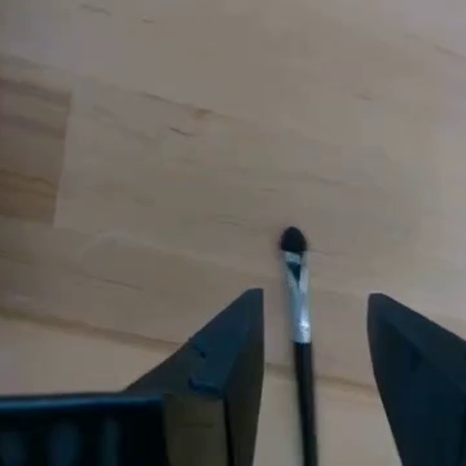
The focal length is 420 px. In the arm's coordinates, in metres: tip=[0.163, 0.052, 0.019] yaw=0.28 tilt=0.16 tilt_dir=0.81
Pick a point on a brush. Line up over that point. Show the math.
Brush: pixel (293, 241)
Spot straight below the gripper: (305, 278)
Offset right in the image ≈ -0.004 m
Offset up in the image ≈ 0.013 m
Image right, in the arm's axes = (cos(yaw), sin(yaw)) = (cos(0.28), sin(0.28)) = (0.961, 0.276)
Image up, in the arm's axes = (-sin(yaw), cos(yaw)) = (-0.276, 0.961)
Move = offset right × image right + offset up × image up = -0.004 × (0.961, 0.276) + 0.013 × (-0.276, 0.961) = (-0.007, 0.011) m
Goal = tip + move = (0.163, 0.052) + (-0.007, 0.011) = (0.156, 0.063) m
Length of the move = √((-0.007)² + 0.011²) = 0.013 m
Already lined up (within 0.02 m)? 0.013 < 0.02, so yes
